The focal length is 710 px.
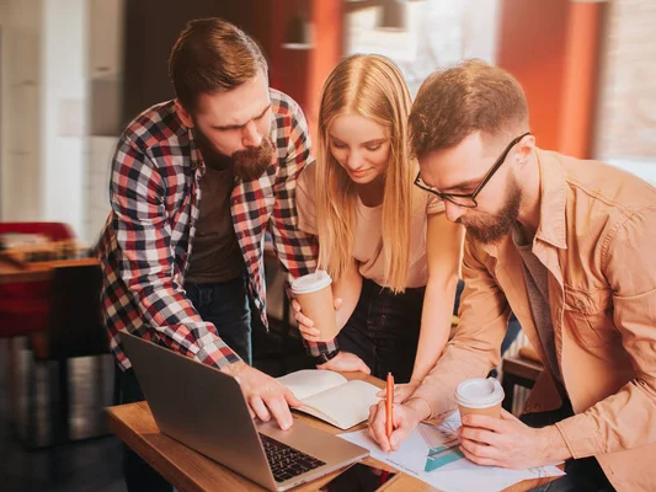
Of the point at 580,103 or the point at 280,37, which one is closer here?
the point at 580,103

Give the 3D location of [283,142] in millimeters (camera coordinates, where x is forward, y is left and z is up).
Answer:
(2093, 131, 308)

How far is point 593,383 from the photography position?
4.98ft

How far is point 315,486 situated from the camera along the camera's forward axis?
119cm

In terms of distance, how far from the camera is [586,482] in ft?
4.84

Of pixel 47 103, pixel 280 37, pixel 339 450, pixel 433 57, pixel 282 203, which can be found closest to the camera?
pixel 339 450

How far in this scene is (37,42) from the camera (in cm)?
646

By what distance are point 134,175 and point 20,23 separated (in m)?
5.89

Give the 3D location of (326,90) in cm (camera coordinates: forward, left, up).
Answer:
(184, 0, 41)

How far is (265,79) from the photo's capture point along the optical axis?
188 centimetres

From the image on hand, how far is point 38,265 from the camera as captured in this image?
3.28m

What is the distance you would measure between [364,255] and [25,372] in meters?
3.29

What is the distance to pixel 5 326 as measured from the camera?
11.7 ft

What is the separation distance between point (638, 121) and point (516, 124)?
2119 mm

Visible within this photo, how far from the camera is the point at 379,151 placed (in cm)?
178

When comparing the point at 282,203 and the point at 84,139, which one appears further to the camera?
the point at 84,139

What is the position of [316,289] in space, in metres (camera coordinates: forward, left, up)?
(1.62, 0.03, -0.10)

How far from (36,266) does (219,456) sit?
7.60ft

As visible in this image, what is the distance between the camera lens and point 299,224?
2087mm

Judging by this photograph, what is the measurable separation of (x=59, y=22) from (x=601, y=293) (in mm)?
6003

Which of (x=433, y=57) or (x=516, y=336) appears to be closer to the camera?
(x=516, y=336)

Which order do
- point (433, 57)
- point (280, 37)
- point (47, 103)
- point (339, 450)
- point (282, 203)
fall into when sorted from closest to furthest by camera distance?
point (339, 450) → point (282, 203) → point (433, 57) → point (280, 37) → point (47, 103)

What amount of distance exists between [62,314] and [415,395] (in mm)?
2229
